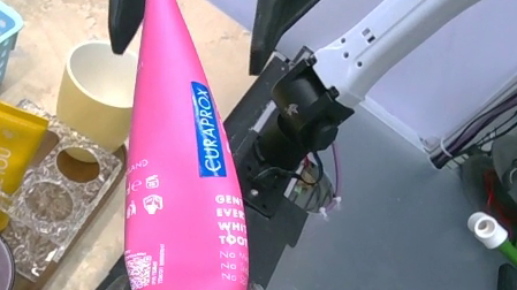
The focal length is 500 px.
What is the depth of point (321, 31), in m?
0.839
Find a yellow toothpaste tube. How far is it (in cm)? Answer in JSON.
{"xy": [10, 129], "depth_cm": 33.2}
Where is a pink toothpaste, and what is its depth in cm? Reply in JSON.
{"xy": [187, 261], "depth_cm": 12.3}
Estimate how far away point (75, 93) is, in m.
0.431
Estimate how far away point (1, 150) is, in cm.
34.6
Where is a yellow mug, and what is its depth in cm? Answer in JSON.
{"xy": [96, 106], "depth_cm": 43.1}
